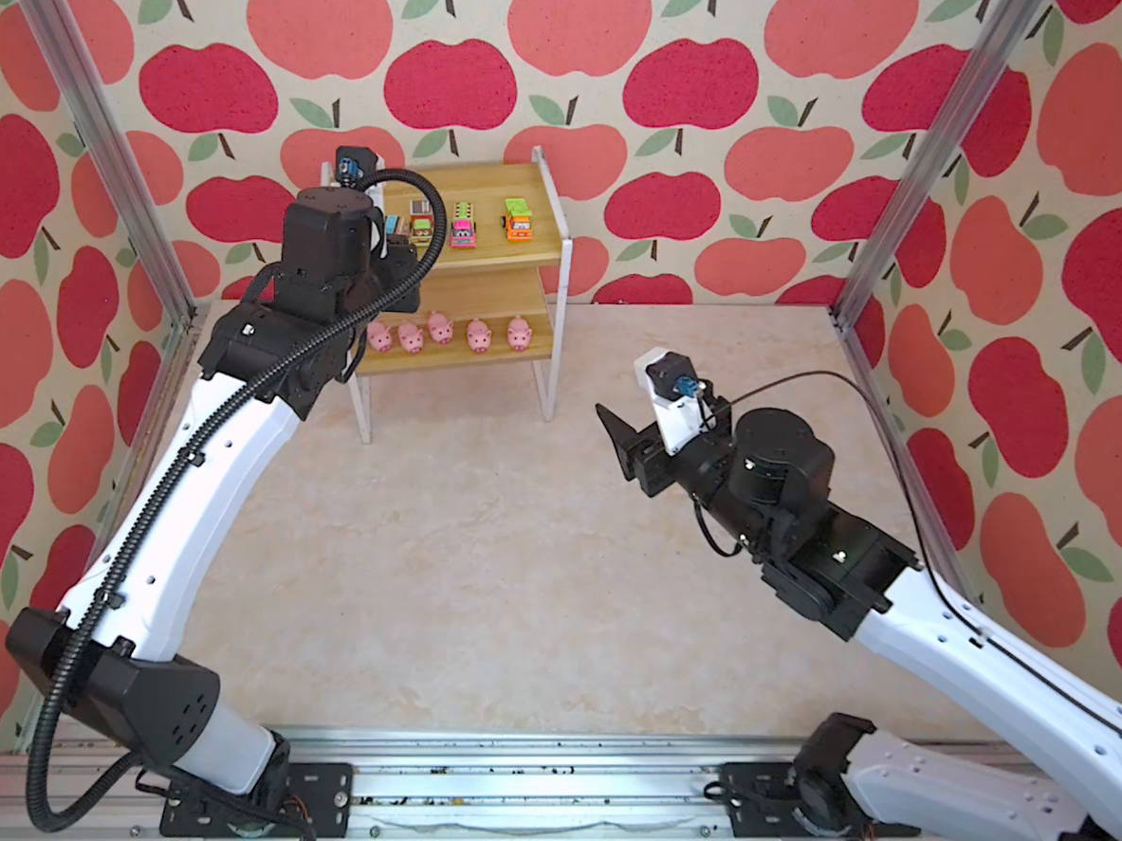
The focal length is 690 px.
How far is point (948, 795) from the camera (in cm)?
55.6
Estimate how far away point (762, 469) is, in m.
0.52
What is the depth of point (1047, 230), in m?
0.84
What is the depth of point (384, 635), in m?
0.87
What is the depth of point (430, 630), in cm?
87.9
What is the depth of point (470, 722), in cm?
81.0
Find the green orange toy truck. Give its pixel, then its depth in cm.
(517, 222), 83.4 cm
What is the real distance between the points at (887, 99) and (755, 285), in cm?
36.2
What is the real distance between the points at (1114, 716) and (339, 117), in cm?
101.4
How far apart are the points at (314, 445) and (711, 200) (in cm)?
73.7
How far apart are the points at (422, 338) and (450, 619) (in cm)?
37.3
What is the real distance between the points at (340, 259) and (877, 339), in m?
1.02
